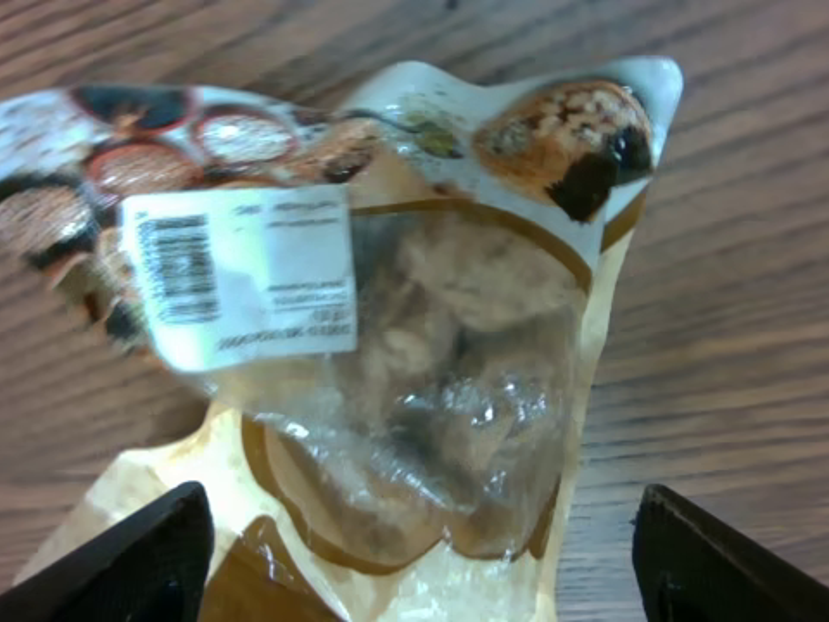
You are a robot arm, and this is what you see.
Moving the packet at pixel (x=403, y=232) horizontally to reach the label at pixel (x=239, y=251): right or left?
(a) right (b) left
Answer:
b
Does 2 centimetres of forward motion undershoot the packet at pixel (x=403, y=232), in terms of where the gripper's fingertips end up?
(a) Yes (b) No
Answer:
a
